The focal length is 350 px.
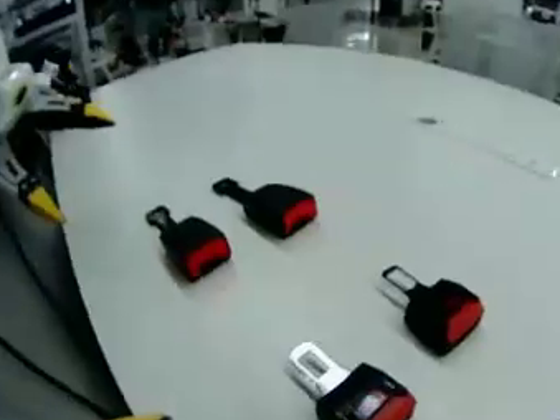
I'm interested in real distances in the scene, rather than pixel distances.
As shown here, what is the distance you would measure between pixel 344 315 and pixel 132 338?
0.183m

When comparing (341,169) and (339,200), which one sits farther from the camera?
(341,169)

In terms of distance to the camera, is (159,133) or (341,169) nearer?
(341,169)

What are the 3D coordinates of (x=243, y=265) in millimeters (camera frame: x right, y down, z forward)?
(-35, 52, 329)

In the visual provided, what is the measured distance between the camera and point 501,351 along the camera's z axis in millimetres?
211

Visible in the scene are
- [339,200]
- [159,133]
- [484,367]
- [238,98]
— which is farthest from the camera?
[238,98]

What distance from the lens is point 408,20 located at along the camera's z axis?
13.392ft

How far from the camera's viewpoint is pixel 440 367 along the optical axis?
211 millimetres

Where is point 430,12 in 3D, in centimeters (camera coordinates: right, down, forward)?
(181.0, -275.0, 384.8)

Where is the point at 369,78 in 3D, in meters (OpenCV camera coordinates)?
(0.237, -0.384, 0.934)

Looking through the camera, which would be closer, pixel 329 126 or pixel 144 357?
pixel 144 357

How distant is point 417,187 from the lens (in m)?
0.413

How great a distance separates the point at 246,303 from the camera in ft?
0.946

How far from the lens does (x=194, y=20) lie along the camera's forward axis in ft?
16.154

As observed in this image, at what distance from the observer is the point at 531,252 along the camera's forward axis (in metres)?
0.295

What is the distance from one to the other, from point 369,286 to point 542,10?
4.558m

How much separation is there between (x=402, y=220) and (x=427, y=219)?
2.8 centimetres

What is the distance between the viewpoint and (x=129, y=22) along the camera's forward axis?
461.5 cm

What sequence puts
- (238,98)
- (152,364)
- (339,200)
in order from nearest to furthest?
(152,364), (339,200), (238,98)

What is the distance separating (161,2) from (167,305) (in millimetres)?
5855

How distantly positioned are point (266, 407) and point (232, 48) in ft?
6.475

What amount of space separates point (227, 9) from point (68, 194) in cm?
548.9

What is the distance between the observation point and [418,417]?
18.4 centimetres
